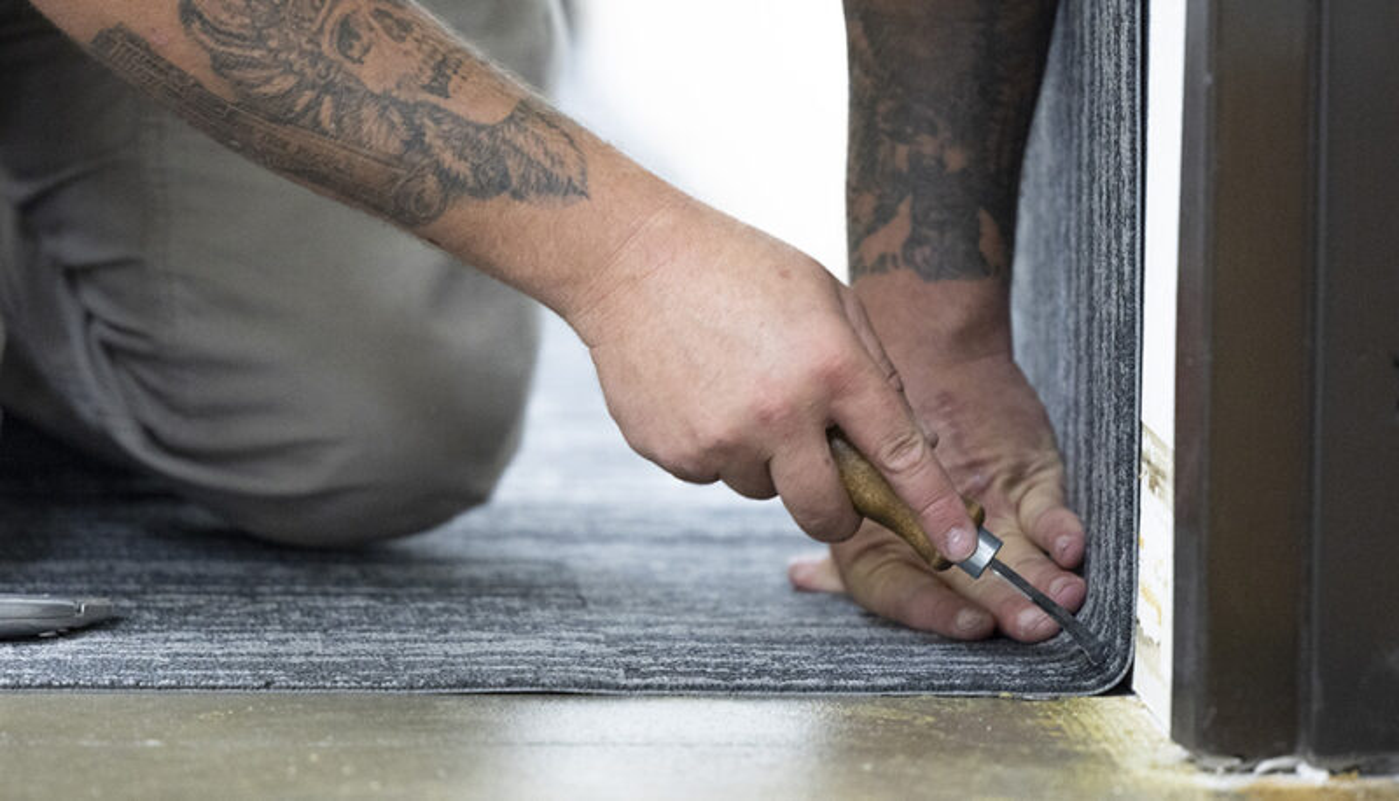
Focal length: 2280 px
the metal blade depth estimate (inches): 34.2
